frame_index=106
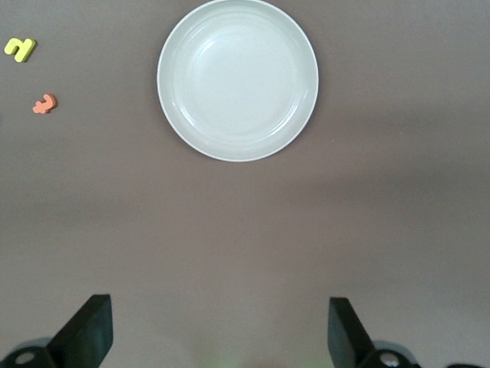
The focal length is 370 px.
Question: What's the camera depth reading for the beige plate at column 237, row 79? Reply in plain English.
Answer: Approximately 18.3 in.

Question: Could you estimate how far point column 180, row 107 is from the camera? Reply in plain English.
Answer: Depth: 18.5 in.

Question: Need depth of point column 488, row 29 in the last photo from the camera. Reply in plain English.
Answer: It's about 17.6 in away.

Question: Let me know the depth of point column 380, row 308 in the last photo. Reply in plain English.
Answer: It's about 23.5 in away.

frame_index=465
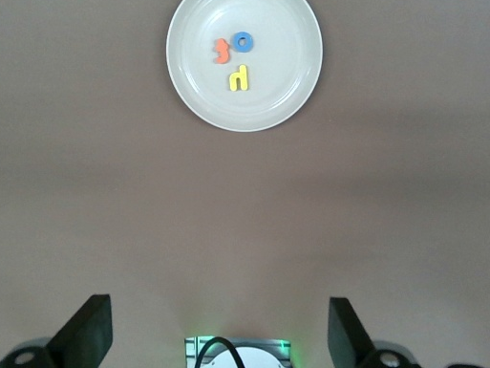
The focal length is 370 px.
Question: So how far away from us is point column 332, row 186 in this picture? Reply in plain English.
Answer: Depth: 21.9 in.

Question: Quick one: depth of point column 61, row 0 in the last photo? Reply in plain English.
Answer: 18.1 in or so.

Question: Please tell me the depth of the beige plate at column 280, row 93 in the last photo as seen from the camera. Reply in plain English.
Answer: Looks like 19.5 in.

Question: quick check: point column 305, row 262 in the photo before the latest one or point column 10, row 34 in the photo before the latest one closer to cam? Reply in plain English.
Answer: Point column 10, row 34 in the photo before the latest one is the nearer one.

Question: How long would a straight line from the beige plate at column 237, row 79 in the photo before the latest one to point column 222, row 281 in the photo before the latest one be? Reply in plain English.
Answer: Roughly 12.1 in.

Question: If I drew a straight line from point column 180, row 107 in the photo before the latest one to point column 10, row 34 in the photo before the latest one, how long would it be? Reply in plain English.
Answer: approx 8.9 in

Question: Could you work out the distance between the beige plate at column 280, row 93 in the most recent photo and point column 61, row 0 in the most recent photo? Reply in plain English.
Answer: It's about 12.0 in.

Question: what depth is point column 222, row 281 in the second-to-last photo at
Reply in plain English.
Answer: 22.8 in from the camera.

